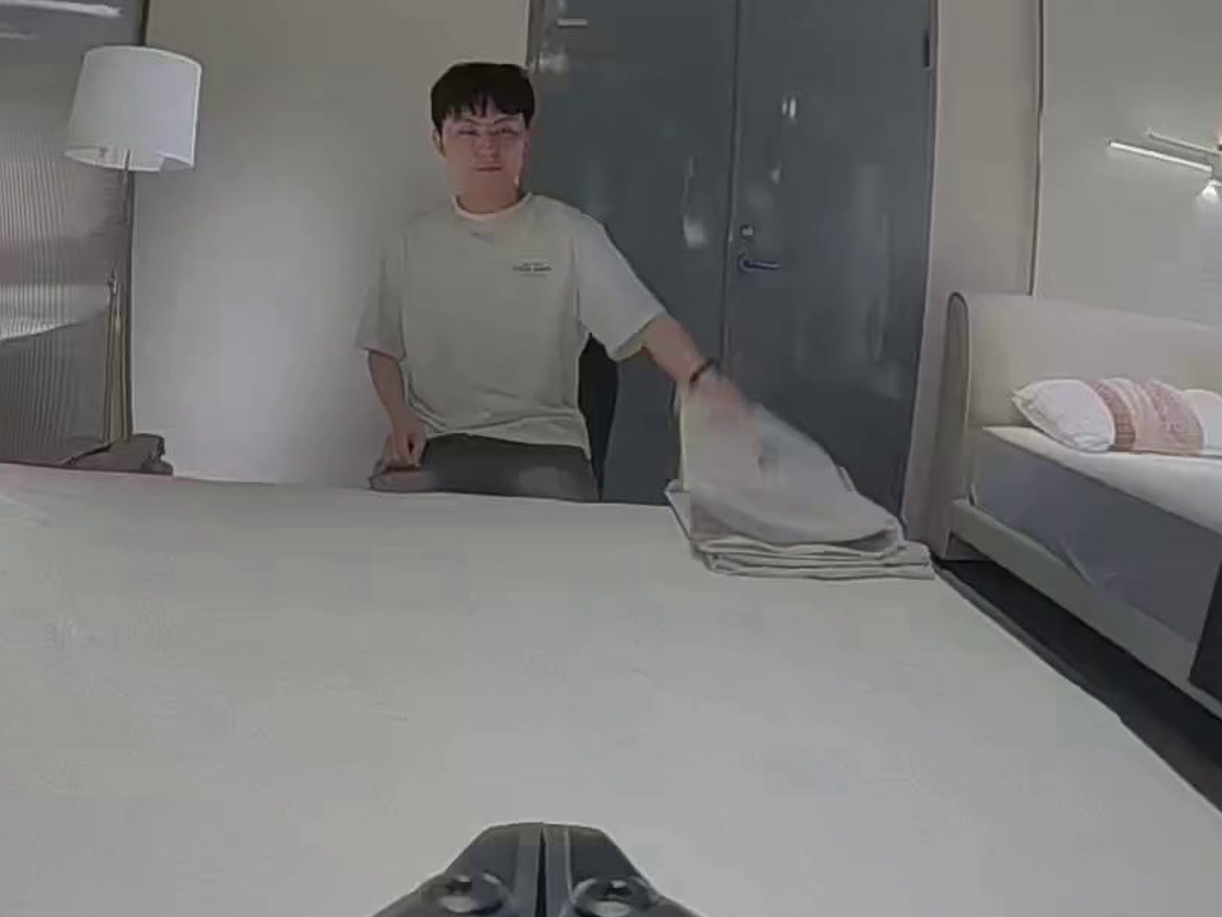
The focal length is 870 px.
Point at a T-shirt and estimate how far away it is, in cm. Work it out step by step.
Position in the image: (492, 304)
Opposite edges: (437, 432), (567, 204)
Size in pixels = √((567 − 437)² + (432 − 204)²) = 262 px
Real size ≈ 51.9 cm
Depth = focal length × real size ÷ size in pixels = 870 × 51.9 ÷ 262 = 172.3 cm
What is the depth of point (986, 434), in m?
2.638
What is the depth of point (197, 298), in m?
2.725
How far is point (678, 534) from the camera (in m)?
1.206
